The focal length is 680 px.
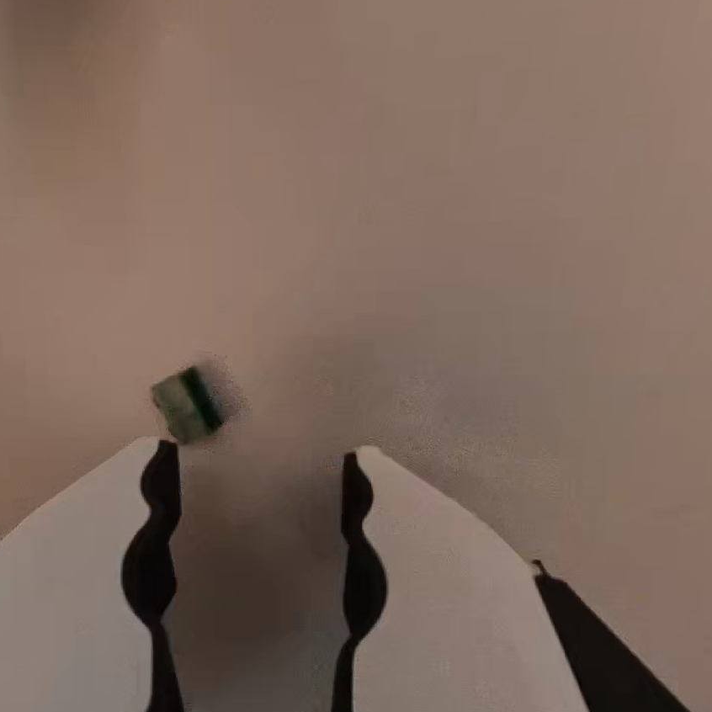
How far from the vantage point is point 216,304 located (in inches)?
6.31

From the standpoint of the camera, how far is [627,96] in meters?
0.133

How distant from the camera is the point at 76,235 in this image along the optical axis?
0.163 meters

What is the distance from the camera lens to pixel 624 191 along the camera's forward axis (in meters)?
0.137

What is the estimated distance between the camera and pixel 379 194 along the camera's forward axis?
146mm

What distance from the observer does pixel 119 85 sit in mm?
151

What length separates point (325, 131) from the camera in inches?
5.71

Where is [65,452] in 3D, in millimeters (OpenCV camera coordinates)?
(-84, 28, 183)

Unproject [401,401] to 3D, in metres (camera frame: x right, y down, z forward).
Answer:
(0.009, 0.012, 0.157)

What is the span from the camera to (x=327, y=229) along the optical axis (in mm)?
150

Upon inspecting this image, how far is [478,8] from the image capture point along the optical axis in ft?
0.440

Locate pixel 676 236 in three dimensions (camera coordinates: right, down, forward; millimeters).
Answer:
(55, -18, 137)
